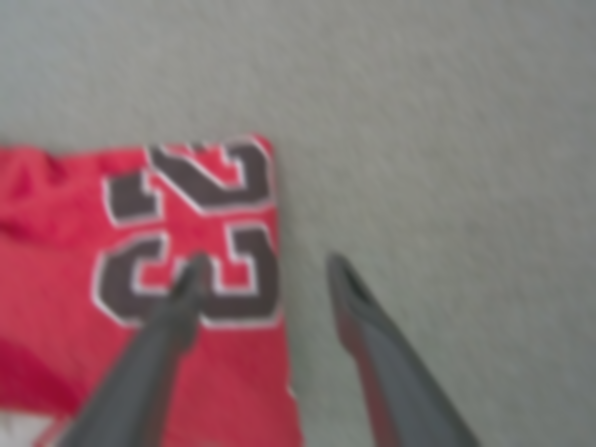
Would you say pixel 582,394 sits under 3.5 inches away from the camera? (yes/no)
No.
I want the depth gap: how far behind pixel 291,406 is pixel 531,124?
Approx. 1.4 inches.
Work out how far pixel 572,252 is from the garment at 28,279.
Approx. 10.1 inches.
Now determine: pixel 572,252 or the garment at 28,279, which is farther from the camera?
Pixel 572,252.
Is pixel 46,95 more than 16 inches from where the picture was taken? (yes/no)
No.
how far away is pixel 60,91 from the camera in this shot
Approx. 7.1 inches.
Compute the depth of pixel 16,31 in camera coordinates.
Approx. 7.9 inches.
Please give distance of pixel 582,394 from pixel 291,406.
Approx. 5.4 inches.
